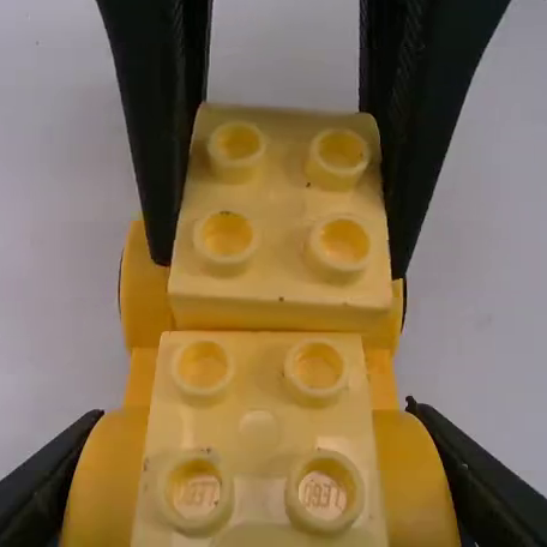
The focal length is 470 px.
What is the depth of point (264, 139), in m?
0.075
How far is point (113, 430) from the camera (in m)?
0.075
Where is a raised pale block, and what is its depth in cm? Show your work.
Position in the image: (280, 211)
Opposite edges: (180, 215), (387, 221)
Apparent size = sqrt((387 - 180)^2 + (221 - 215)^2) = 207 px
Real size: about 3.2 cm
Distance from the camera = focal length * real size / apparent size = 470 * 3.2 / 207 = 7.3 cm
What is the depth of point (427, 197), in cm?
7.3
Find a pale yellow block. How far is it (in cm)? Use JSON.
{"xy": [260, 422], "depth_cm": 6.2}
